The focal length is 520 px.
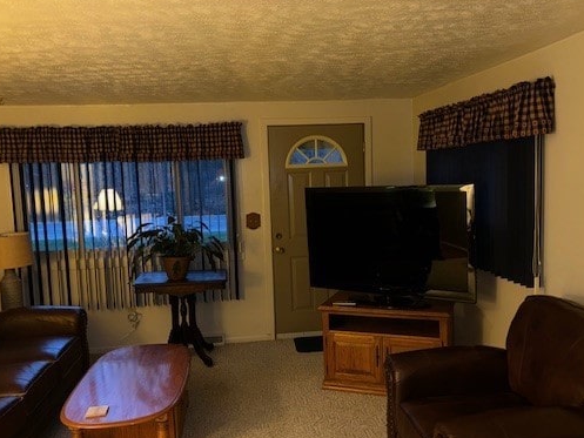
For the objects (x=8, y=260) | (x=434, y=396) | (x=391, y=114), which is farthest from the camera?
(x=391, y=114)

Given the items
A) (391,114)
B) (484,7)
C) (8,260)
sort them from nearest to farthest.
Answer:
(484,7)
(8,260)
(391,114)

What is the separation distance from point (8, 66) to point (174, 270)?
1.84 metres

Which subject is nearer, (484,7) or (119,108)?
(484,7)

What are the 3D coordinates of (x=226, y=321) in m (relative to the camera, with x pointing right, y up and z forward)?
(-0.60, -0.93, 4.70)

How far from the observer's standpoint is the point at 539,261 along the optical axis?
2.82m

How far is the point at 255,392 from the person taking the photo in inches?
143

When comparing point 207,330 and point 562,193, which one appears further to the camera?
point 207,330

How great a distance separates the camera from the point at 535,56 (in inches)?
110

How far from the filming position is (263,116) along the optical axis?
14.9 ft

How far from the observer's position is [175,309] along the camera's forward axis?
168 inches

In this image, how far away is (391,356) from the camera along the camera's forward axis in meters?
2.62

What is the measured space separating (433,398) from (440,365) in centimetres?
16

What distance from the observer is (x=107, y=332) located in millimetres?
4606

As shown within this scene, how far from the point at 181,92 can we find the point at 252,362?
2194 mm

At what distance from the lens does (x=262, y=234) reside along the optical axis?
463 cm

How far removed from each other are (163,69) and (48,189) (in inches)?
77.9

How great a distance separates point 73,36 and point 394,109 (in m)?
3.01

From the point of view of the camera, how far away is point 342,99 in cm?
450

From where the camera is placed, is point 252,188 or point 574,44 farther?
point 252,188

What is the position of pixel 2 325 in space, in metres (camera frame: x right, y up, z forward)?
(-2.03, -0.75, 3.68)

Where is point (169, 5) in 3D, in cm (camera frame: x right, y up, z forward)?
(-44, 77, 188)

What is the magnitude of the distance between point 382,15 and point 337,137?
2.51 m
